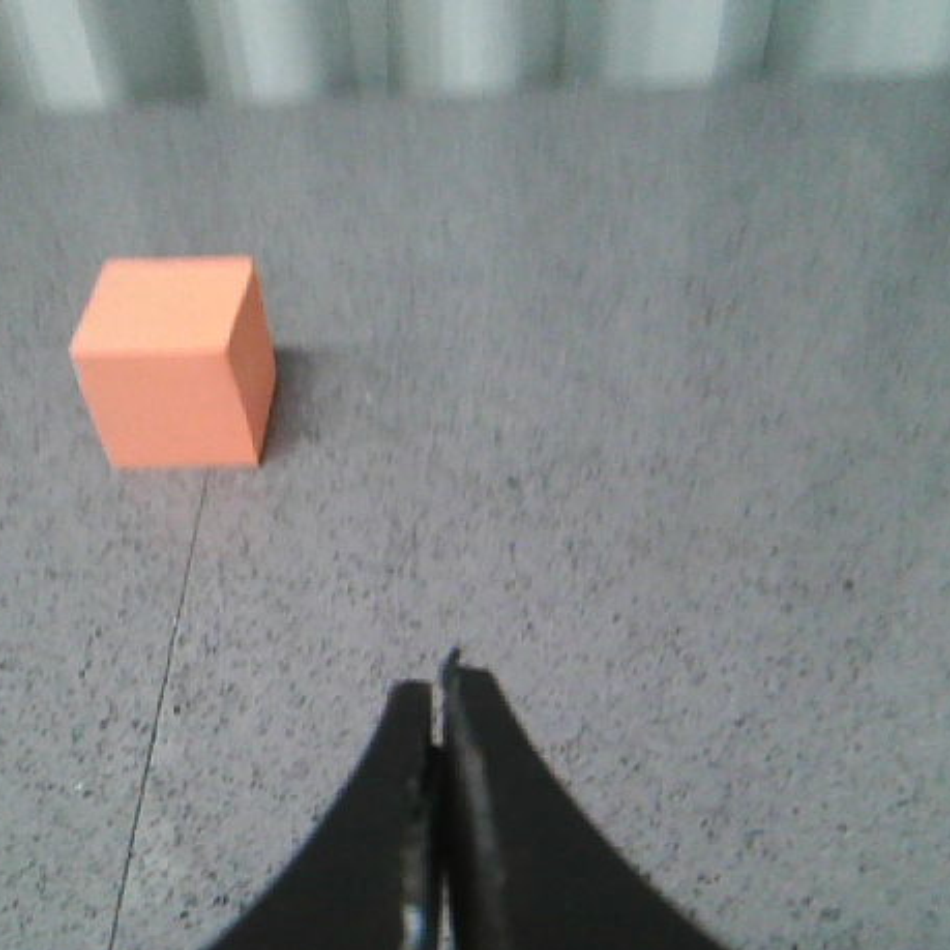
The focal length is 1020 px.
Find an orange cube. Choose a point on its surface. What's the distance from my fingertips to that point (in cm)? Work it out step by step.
Where the fingertips would meet: pixel (452, 752), depth ~ 11.7 cm
Orange cube: pixel (172, 357), depth ~ 37.5 cm
Ahead = object depth - fingertip depth = 37.5 - 11.7 = 25.8 cm
Right of the fingertips ~ -9.6 cm
Down from the fingertips ~ -7.4 cm
Straight-line distance = sqrt(ahead**2 + right**2 + down**2) = sqrt(25.8**2 + (-9.6)**2 + (-7.4)**2) = 28.5 cm
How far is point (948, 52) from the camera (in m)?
0.646
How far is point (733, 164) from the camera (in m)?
0.568
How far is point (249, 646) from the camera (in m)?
0.352
